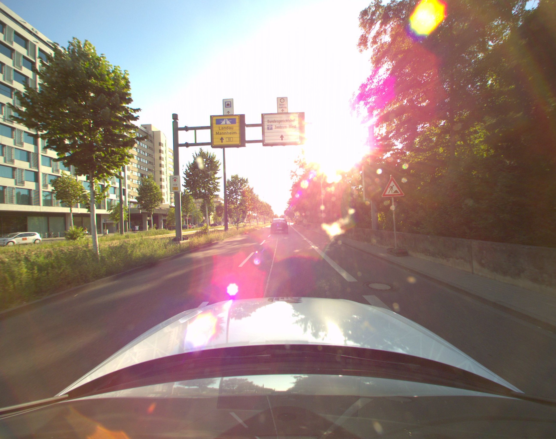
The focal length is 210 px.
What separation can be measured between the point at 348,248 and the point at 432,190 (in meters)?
4.38

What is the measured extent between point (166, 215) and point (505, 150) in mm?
65926

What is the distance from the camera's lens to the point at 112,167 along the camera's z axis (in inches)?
283

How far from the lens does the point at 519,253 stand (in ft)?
13.0

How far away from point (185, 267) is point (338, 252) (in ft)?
20.5

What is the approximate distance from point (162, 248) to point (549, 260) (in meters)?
11.3

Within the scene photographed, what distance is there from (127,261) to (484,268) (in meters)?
9.32

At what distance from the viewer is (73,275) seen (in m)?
4.80

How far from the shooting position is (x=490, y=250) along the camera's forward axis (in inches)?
177

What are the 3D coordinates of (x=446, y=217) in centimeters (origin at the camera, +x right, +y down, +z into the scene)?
(528, -2, 668)

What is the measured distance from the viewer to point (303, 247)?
440 inches

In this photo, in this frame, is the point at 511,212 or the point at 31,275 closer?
the point at 31,275

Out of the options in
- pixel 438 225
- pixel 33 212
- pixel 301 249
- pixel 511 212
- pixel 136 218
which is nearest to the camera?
pixel 511 212

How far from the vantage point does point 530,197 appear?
5.27m

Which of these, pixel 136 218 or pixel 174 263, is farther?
pixel 136 218

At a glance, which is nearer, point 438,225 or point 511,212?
point 511,212

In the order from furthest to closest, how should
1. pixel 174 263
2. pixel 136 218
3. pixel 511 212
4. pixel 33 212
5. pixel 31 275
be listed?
pixel 136 218 > pixel 33 212 > pixel 174 263 > pixel 511 212 > pixel 31 275

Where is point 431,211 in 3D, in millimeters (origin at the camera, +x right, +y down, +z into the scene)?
(5508, -239, 7662)

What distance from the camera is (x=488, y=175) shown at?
5.63 m

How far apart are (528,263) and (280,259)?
6.29m

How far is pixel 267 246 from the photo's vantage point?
11921 millimetres

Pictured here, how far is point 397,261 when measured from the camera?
22.1 ft

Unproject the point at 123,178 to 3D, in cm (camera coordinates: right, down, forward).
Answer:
(-534, -131, 702)
